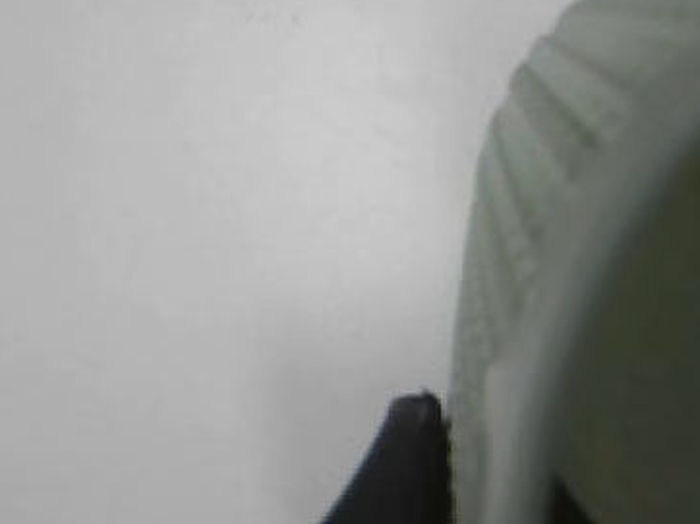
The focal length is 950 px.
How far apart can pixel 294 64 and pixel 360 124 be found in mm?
20

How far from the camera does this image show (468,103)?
20.3cm

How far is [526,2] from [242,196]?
0.07m

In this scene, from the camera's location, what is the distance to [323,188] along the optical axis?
21.0 cm

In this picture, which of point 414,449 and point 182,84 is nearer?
point 414,449

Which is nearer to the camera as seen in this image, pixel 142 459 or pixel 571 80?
pixel 571 80

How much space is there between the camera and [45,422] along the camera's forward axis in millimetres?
225

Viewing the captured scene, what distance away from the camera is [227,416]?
21.8cm

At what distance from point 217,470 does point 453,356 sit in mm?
59

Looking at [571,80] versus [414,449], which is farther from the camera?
[571,80]

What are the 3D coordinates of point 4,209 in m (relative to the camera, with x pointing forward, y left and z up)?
(0.223, 0.077, 0.012)

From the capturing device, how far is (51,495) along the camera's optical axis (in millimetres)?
226

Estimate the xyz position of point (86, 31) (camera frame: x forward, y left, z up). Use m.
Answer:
(0.216, 0.058, 0.051)

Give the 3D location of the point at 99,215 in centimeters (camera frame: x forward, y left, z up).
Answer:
(21.9, 5.6, 1.1)

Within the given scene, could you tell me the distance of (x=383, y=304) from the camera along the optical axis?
21.0 cm

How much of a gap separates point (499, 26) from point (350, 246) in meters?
0.06

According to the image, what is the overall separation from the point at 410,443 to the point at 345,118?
116 millimetres

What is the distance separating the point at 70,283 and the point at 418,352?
80 mm

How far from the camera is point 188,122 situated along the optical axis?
0.702ft

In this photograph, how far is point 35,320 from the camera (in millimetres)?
223

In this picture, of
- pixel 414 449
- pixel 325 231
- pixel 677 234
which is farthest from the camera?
pixel 325 231

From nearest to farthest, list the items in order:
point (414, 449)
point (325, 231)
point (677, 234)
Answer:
point (414, 449) → point (677, 234) → point (325, 231)

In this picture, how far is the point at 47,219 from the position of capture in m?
0.22
